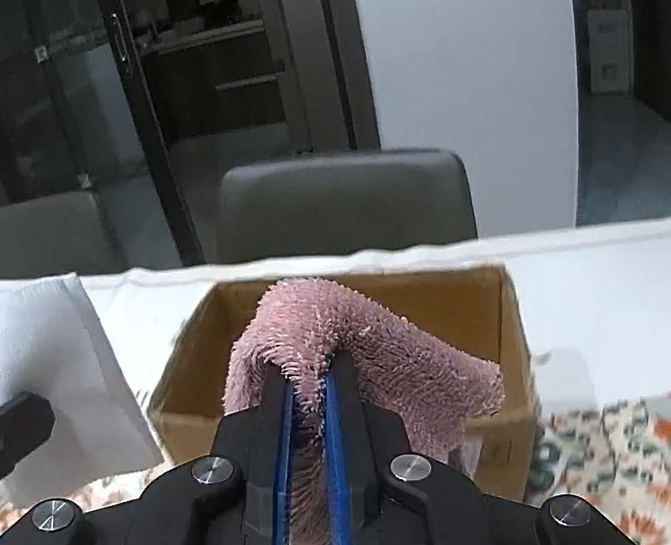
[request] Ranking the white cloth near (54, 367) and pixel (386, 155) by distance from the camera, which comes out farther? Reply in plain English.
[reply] That's pixel (386, 155).
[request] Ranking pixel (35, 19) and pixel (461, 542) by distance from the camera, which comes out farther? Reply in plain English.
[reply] That's pixel (35, 19).
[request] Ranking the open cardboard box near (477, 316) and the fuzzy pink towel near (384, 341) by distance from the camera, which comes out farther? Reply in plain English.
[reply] That's the open cardboard box.
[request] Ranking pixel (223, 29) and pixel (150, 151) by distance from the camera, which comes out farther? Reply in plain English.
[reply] That's pixel (223, 29).
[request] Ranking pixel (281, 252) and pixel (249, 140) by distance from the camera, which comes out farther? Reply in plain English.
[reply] That's pixel (249, 140).
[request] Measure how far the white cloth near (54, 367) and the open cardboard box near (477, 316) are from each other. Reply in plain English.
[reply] It's about 12.5 in.
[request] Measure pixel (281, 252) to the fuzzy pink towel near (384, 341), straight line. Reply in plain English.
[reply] approx 24.3 in
